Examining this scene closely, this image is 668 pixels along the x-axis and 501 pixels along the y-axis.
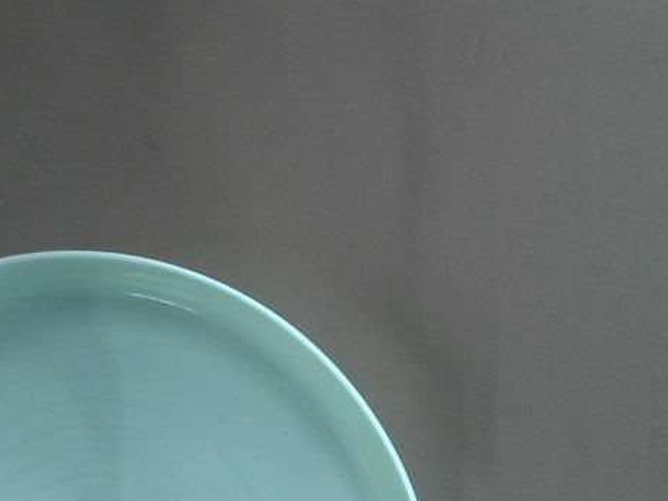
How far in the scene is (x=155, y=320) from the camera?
0.18m

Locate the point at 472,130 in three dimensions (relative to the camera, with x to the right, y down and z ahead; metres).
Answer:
(0.038, -0.033, 0.190)

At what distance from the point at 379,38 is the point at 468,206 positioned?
5.3 centimetres

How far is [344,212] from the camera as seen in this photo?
0.622 ft

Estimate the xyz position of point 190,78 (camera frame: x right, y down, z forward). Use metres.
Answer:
(-0.040, -0.048, 0.192)

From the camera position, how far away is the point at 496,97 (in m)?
0.19

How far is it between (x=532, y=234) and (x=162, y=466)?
120 mm

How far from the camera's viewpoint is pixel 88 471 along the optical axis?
0.18 meters

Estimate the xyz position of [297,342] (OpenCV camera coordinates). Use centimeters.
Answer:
(-1.0, 2.4, 17.9)

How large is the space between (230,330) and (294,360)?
0.02m

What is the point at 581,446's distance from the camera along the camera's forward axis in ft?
0.61

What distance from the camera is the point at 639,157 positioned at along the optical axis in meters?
0.19

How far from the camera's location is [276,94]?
0.628 feet

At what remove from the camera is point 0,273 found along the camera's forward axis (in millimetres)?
173

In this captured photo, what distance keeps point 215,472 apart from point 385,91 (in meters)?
0.12

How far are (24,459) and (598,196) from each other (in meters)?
0.17

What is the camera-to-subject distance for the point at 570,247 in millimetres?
188

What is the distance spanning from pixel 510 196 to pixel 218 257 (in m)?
0.08
